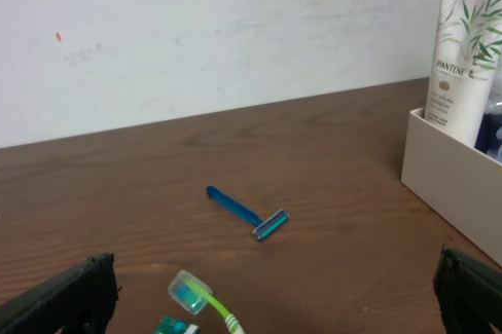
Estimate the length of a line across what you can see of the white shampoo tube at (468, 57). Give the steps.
Real size ≈ 5.3 cm
Edge pixels: (435, 47), (496, 65)
Size in the image = √((496 - 435)² + (65 - 47)²) = 64 px
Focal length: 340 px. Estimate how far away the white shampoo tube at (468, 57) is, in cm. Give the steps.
Distance = focal length × real size / size in the image = 340 × 5.3 / 64 = 28.2 cm
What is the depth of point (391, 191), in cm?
37.8
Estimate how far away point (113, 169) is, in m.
0.478
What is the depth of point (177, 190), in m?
0.419
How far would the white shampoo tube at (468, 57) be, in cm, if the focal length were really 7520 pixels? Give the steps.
Distance = focal length × real size / size in the image = 7520 × 5.3 / 64 = 622.8 cm
